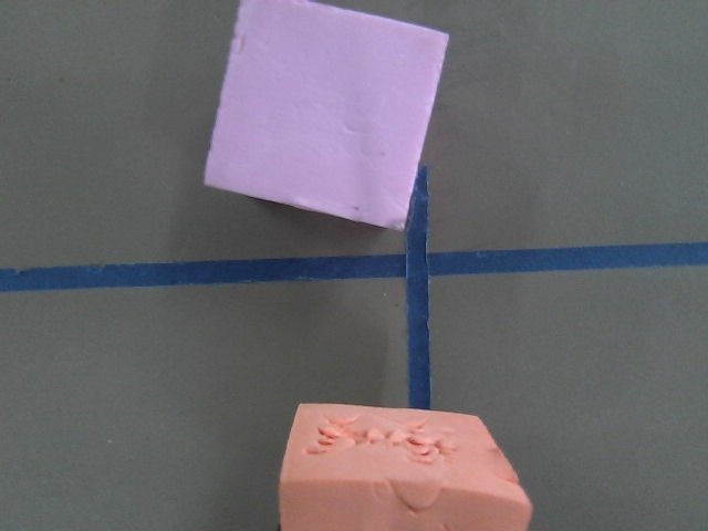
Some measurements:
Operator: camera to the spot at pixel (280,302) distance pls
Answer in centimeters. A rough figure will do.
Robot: 22cm
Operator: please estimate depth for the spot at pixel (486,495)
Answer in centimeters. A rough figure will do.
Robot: 12cm
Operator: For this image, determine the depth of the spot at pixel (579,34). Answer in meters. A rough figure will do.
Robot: 0.21m
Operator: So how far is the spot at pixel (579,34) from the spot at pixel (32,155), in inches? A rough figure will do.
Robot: 9in
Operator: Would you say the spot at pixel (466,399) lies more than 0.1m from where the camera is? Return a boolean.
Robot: true
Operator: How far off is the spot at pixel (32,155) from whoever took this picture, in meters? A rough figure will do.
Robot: 0.21m
